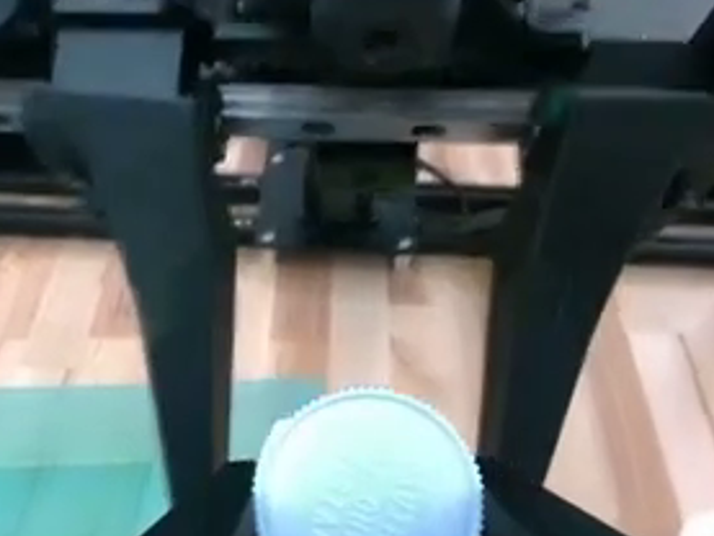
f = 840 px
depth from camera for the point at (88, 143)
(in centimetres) The point at (88, 143) sits about 13.4 centimetres away.
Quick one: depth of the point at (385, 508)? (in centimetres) The camera is 9.5 centimetres from the point at (385, 508).
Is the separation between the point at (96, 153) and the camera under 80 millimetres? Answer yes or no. no
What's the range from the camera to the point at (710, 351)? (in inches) Depth: 25.5 inches.
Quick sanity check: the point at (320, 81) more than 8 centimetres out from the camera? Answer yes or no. yes
